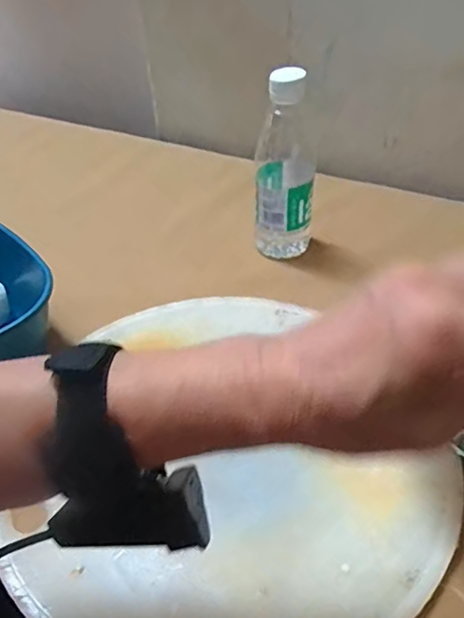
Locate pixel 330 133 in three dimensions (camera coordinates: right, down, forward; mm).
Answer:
(116, -206, 712)

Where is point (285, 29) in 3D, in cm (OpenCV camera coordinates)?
(5.8, -32.1, 70.8)

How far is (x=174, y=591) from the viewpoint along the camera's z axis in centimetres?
31.7

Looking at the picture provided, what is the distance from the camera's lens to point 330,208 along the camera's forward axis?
2.106ft

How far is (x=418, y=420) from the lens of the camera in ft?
0.620

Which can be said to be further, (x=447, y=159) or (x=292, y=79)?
(x=447, y=159)

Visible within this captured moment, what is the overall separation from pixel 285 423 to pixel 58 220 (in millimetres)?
617

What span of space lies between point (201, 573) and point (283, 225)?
0.359m

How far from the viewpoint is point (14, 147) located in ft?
2.830

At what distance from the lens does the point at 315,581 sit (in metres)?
0.321

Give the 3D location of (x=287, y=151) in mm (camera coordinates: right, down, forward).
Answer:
(49, -140, 535)

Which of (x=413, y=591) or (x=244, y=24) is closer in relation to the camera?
(x=413, y=591)

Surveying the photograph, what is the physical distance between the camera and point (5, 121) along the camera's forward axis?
36.54 inches

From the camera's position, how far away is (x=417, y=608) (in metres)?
0.309

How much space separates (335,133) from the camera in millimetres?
709

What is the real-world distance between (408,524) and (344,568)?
2.15 inches

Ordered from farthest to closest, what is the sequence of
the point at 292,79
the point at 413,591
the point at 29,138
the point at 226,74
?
the point at 29,138 > the point at 226,74 > the point at 292,79 > the point at 413,591

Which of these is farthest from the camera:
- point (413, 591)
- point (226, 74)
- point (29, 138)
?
point (29, 138)

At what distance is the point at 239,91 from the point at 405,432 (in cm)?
66.2

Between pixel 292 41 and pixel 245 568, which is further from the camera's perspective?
pixel 292 41

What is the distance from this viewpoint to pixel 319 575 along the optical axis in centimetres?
32.3

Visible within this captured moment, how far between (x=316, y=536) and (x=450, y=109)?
0.513 m

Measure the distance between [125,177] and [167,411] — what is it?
0.635 m
